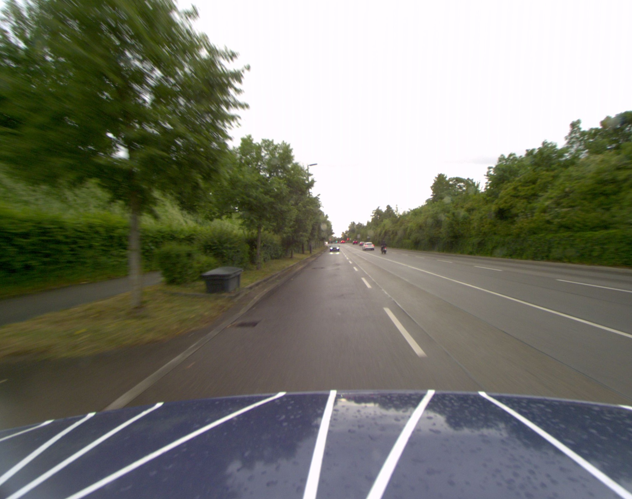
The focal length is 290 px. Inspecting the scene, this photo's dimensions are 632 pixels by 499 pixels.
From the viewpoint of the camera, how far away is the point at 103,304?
6.68m

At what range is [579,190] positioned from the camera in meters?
13.7

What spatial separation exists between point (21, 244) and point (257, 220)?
6.65m

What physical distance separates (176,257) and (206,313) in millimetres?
2441

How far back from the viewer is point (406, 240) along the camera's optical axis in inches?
1902

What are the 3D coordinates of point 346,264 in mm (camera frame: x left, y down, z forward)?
(-2397, 1129, 22044)

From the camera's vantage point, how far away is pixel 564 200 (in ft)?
51.2

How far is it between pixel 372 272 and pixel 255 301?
28.6 ft

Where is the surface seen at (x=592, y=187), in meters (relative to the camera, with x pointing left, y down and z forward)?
(-13.31, -2.97, 13.05)

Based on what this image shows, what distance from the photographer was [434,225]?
3333cm

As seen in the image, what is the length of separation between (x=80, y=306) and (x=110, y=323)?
168 centimetres

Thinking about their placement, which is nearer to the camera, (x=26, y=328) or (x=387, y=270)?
(x=26, y=328)

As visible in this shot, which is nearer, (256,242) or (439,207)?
(256,242)

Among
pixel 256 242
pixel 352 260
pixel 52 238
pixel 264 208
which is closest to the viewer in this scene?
pixel 52 238

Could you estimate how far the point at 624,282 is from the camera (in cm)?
918

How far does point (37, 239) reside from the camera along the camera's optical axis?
26.0ft

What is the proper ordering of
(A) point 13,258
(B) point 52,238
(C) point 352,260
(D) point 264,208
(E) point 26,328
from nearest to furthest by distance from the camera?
(E) point 26,328
(A) point 13,258
(B) point 52,238
(D) point 264,208
(C) point 352,260

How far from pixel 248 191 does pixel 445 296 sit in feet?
27.5

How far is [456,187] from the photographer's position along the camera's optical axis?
206ft

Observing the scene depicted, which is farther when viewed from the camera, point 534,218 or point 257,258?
point 534,218

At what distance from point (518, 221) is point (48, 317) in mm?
22249

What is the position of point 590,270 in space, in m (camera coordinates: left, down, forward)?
(-11.81, 0.89, 11.72)

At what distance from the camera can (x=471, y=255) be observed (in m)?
23.5
